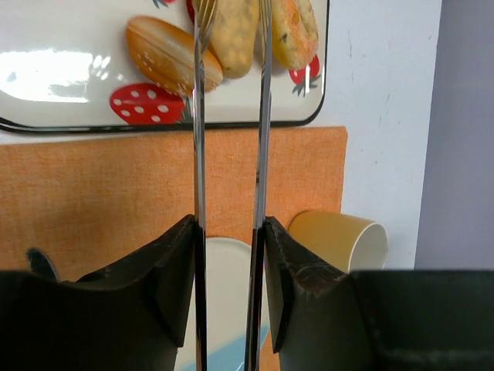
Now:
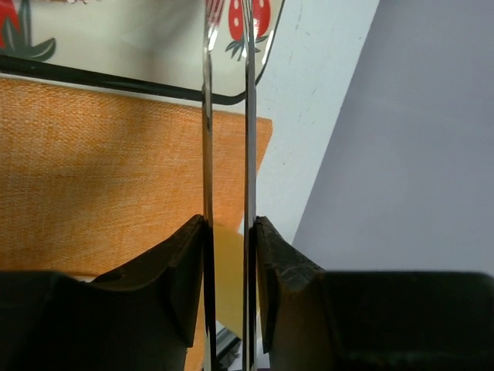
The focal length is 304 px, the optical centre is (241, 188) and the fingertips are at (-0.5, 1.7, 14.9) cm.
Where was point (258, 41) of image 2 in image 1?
[315, 79]
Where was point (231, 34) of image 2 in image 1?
[293, 81]
